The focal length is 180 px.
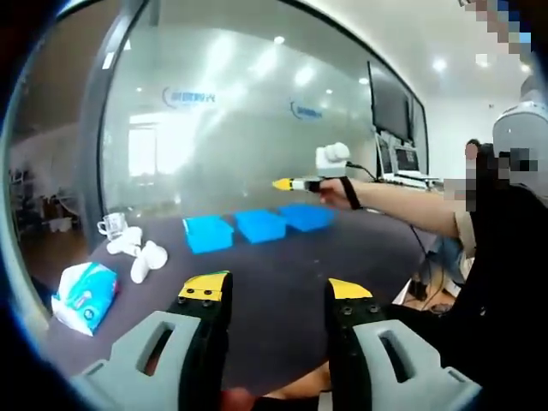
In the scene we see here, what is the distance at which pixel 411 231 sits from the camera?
0.508m

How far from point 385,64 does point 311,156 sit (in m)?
1.897

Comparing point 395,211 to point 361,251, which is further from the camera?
point 361,251

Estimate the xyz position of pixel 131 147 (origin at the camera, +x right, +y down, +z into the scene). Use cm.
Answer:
(-58.6, -20.0, 52.1)

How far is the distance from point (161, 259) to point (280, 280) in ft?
0.871

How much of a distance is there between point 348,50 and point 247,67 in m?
1.042

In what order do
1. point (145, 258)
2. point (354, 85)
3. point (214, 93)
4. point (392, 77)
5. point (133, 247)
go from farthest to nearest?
1. point (392, 77)
2. point (354, 85)
3. point (214, 93)
4. point (133, 247)
5. point (145, 258)

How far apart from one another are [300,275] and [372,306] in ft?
0.923

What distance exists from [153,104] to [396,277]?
0.955 meters

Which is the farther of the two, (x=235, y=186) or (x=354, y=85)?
(x=354, y=85)

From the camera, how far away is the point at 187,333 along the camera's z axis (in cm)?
4.7

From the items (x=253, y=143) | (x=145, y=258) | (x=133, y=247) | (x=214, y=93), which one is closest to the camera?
(x=145, y=258)

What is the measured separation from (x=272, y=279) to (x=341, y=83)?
1327 millimetres

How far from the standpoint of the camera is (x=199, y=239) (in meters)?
0.399

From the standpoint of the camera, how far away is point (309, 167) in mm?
1018

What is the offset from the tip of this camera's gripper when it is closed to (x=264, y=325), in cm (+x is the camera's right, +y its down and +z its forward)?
(-1.8, 12.3, 7.8)

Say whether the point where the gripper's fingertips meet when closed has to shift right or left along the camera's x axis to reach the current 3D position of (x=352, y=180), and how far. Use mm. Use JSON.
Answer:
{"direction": "right", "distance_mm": 159}

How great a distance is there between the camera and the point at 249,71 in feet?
2.379

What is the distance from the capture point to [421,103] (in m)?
2.221

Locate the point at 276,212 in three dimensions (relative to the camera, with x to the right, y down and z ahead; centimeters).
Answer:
(-1.1, 6.7, 84.1)

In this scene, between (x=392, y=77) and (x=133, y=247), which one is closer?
(x=133, y=247)

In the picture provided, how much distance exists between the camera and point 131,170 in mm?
538

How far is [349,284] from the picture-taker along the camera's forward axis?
91 mm

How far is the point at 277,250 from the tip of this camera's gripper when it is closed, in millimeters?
329

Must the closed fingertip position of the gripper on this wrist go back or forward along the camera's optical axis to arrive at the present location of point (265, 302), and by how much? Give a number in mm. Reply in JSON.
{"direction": "forward", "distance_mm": 128}

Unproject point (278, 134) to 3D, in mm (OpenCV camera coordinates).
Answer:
(-3, -319, 878)

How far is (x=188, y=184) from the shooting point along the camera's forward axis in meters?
0.686
